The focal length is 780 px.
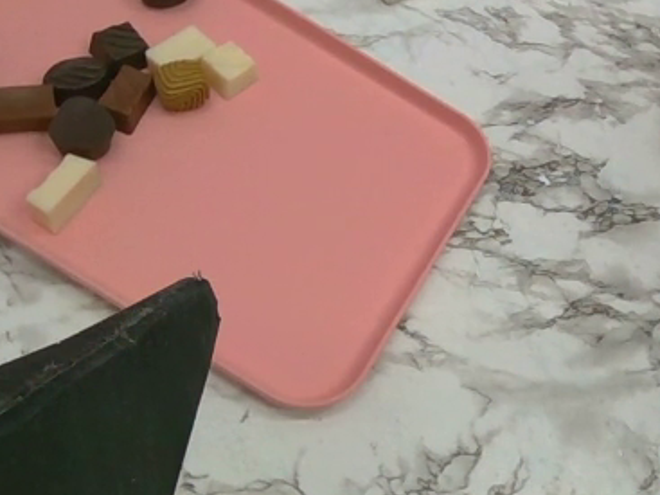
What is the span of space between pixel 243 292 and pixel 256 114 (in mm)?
116

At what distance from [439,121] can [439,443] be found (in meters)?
0.207

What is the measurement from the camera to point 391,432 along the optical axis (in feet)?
1.323

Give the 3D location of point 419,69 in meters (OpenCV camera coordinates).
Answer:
(0.061, -0.121, 0.524)

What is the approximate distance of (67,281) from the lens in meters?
0.415

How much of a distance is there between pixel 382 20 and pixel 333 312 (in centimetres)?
22.6

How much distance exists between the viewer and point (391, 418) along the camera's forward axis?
0.407 m

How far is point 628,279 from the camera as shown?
1.551 ft

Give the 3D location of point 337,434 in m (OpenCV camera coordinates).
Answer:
(0.005, 0.092, 0.398)

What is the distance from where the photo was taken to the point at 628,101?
1.803 ft

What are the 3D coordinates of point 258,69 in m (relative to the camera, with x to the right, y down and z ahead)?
(-0.043, -0.111, 0.494)

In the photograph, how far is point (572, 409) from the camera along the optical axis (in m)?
0.424

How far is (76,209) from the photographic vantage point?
0.427m

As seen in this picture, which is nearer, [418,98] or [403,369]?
[403,369]

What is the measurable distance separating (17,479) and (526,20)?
54.6cm

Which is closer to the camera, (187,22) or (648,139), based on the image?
(187,22)

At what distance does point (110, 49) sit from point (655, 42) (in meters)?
0.407

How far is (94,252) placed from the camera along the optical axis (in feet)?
1.382

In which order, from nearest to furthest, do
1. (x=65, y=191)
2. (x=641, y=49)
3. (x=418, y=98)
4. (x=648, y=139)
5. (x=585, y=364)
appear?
(x=65, y=191)
(x=585, y=364)
(x=418, y=98)
(x=648, y=139)
(x=641, y=49)

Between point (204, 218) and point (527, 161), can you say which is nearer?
point (204, 218)

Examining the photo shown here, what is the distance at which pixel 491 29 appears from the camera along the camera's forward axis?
0.556m

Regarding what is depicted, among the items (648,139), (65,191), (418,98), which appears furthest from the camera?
(648,139)

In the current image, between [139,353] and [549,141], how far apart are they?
0.439 m
